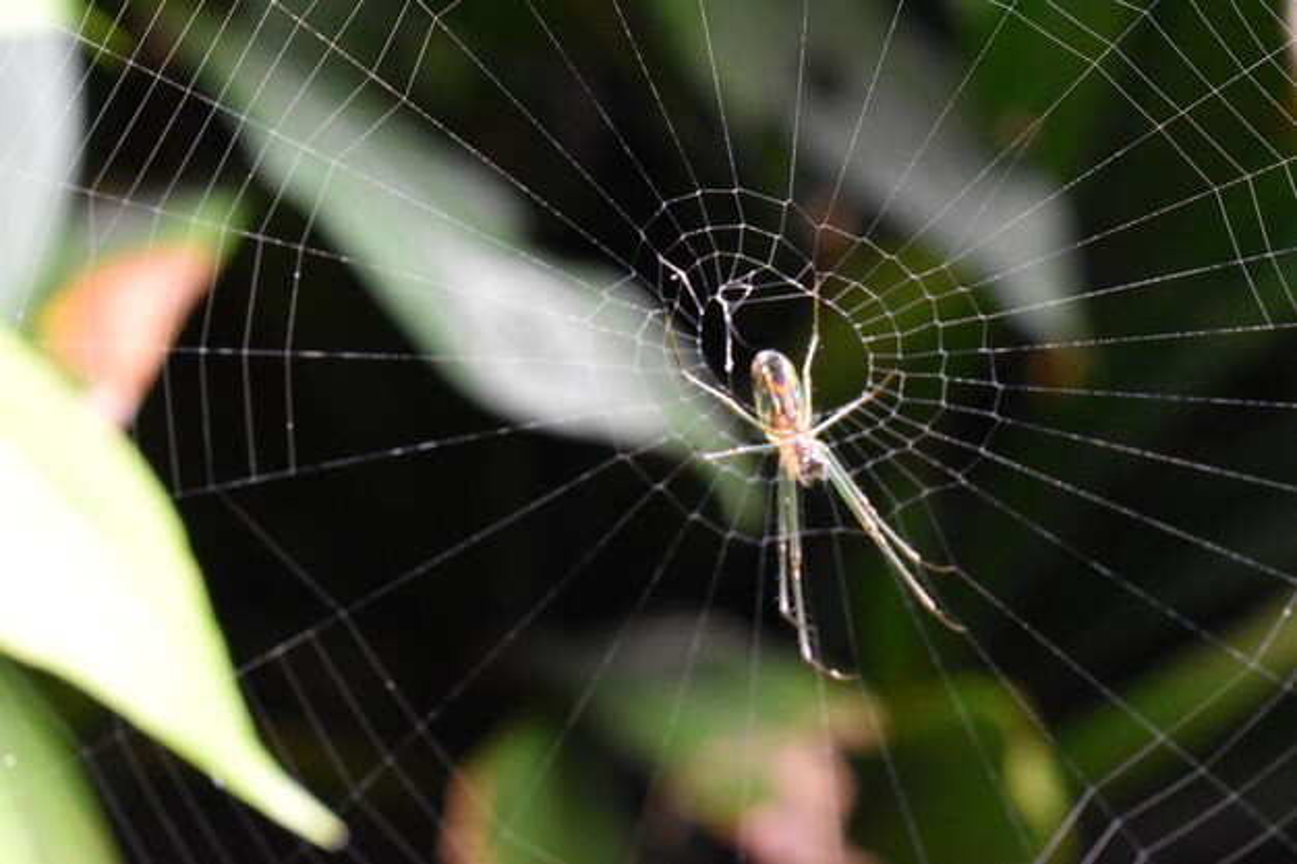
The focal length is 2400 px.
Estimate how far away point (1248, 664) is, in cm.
12.7
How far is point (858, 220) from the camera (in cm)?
12.9
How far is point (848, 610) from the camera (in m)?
0.139
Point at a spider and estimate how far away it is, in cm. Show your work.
Location: (809, 469)
Opposite edges: (668, 262), (854, 676)
Size in the image = √((854 − 668)² + (676 − 262)²) = 454 px
True size ≈ 2.6 cm
Distance from the camera = focal length × true size ÷ size in the image = 2400 × 2.6 ÷ 454 = 13.7 cm
